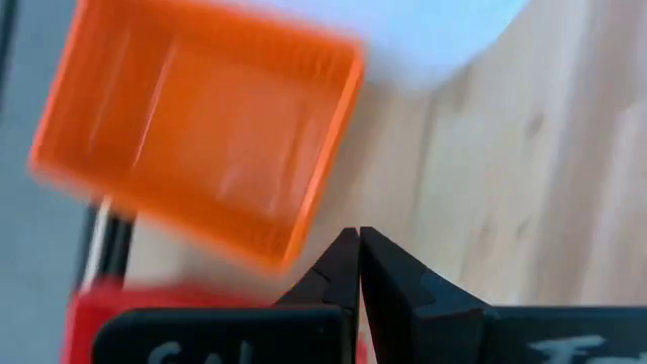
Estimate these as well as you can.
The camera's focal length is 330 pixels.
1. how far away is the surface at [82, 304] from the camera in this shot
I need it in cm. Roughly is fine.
17cm.
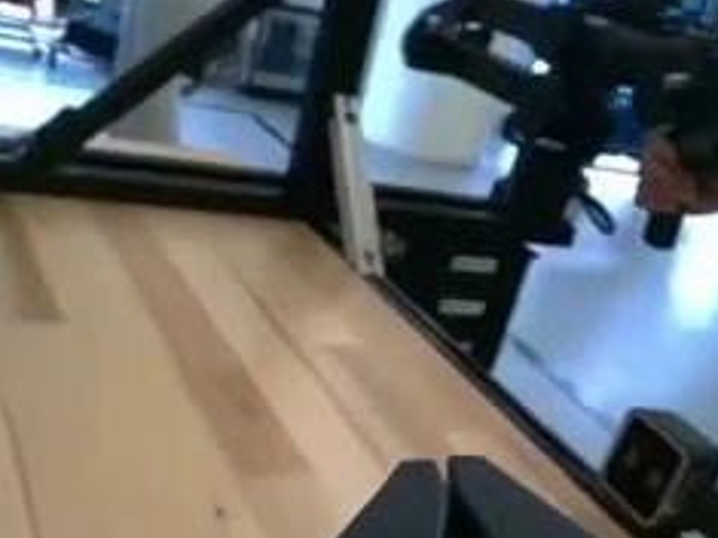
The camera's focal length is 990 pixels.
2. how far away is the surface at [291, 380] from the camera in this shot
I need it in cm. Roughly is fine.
55cm.
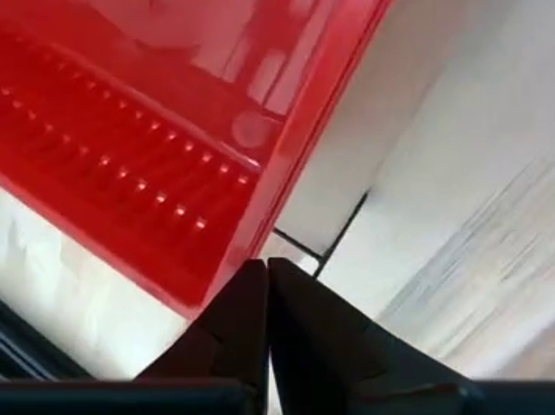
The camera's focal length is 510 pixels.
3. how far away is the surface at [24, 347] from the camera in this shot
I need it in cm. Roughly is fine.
37cm.
